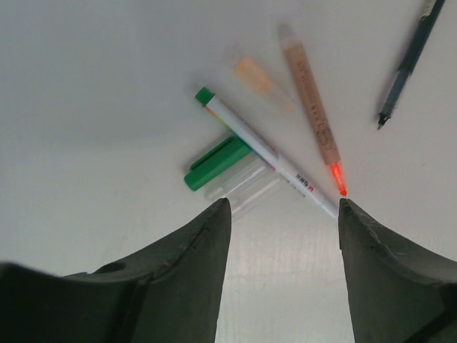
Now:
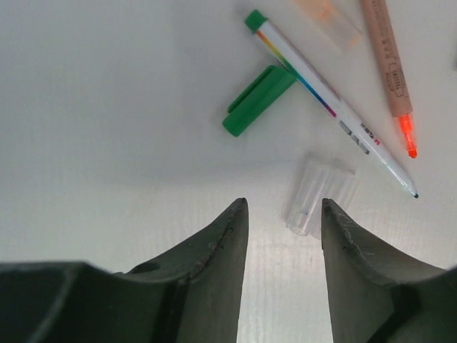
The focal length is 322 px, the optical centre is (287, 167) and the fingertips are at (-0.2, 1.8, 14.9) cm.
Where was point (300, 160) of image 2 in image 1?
[248, 207]
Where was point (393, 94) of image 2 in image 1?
[324, 148]
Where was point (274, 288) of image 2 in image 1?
[233, 311]
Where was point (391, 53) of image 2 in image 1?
[320, 116]
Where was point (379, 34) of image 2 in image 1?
[309, 102]
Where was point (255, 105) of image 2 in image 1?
[213, 168]
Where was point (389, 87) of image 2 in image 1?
[320, 142]
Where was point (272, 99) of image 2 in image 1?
[228, 164]
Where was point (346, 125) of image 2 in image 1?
[284, 176]
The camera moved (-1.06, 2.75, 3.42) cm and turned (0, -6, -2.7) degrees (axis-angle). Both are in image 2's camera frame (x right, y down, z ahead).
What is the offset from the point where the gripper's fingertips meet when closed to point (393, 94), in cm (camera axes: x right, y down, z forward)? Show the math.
Match in image 1: (324, 148)
Lens distortion: small
Corrected for the turn = (324, 148) rotated by (0, 6, 2.7) degrees = (360, 150)
Disparity in y = 150 - 94 = 56 px
Pixels from centre = 150 - 167 = -17 px
Depth = (focal length * move down - pixels from centre * move ahead) / disparity = (322 * 2.75 - (-17) * 3.42) / 56 = (885.5 - (-58.14)) / 56 = 943.64 / 56 = 16.9 cm
Right of the camera = (x - centre x) * depth / focal length = (393 - 287) * 16.9 / 322 = 5.6 cm
Down from the camera = (y - centre y) * depth / focal length = (94 - 167) * 16.9 / 322 = -3.8 cm
From the fingertips = (right, down, depth) - fingertips = (5.6, -3.8, 16.9) - (-0.2, 1.8, 14.9) = (5.8, -5.6, 2.0) cm
Between the fingers? no
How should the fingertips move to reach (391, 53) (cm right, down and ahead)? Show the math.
Match in image 1: (320, 116)
Lens distortion: small
Corrected for the turn = (320, 116) rotated by (0, 6, 2.7) degrees = (357, 118)
Disparity in y = 118 - 53 = 65 px
Pixels from centre = 118 - 167 = -49 px
Depth = (focal length * move down - pixels from centre * move ahead) / disparity = (322 * 2.75 - (-49) * 3.42) / 65 = (885.5 - (-167.58)) / 65 = 1053.08 / 65 = 16.2 cm
Right of the camera = (x - centre x) * depth / focal length = (391 - 287) * 16.2 / 322 = 5.2 cm
Down from the camera = (y - centre y) * depth / focal length = (53 - 167) * 16.2 / 322 = -5.7 cm
From the fingertips = (right, down, depth) - fingertips = (5.2, -5.7, 16.2) - (-0.2, 1.8, 14.9) = (5.4, -7.5, 1.3) cm
Between the fingers? no
